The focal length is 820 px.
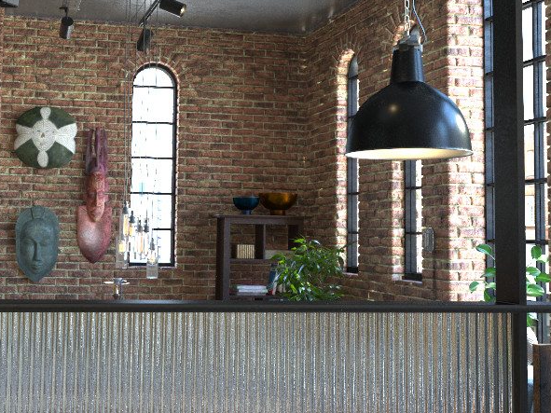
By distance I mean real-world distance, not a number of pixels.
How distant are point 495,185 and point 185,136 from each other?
238 inches

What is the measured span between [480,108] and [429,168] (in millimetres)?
474

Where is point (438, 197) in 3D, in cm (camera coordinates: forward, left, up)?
(533, -99, 6)

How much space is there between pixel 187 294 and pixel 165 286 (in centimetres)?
21

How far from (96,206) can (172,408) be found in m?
5.83

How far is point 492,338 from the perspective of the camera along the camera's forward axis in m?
1.12

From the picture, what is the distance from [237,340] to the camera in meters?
1.01

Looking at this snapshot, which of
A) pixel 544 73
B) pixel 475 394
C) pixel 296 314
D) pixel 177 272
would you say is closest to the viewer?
pixel 296 314

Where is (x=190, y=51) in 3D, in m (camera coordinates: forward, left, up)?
(7.12, 0.74, 1.35)

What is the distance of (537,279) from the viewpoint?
475cm

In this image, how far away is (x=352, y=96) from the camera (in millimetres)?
6844

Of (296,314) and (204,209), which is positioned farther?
(204,209)

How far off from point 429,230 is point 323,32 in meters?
2.42

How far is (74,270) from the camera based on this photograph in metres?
6.72

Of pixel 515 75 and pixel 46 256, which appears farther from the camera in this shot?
pixel 46 256

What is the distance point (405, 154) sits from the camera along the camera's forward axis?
3.90 m

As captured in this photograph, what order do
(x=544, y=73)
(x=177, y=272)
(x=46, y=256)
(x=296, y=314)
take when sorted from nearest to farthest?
(x=296, y=314) < (x=544, y=73) < (x=46, y=256) < (x=177, y=272)

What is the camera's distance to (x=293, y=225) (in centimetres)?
715

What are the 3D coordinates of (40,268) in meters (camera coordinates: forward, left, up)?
(6.57, 1.91, -0.52)

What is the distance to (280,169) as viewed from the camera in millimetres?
7364

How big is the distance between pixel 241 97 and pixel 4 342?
644 cm

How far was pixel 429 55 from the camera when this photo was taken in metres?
5.46

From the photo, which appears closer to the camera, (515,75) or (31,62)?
(515,75)
